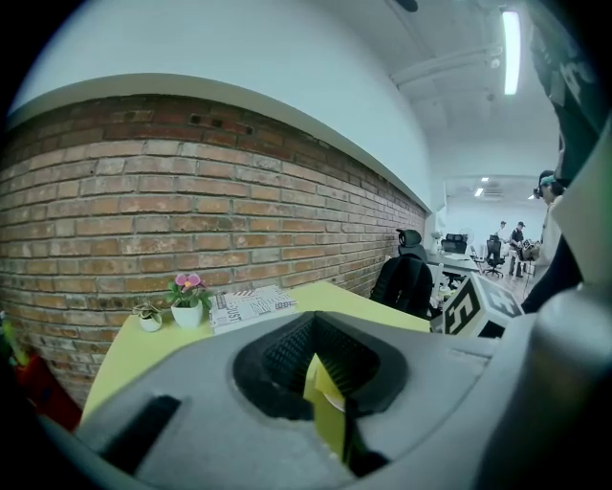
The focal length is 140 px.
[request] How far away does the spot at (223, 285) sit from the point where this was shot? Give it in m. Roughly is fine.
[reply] Looks like 0.44 m.
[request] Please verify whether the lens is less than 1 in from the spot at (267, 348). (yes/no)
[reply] No.
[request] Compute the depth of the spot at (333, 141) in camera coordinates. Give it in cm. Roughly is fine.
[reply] That's 58 cm.
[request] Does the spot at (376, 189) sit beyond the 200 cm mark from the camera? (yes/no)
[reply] No.
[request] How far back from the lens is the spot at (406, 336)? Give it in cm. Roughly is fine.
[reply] Approximately 6 cm.
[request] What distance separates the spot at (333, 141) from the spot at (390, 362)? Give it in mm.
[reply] The distance is about 747 mm.
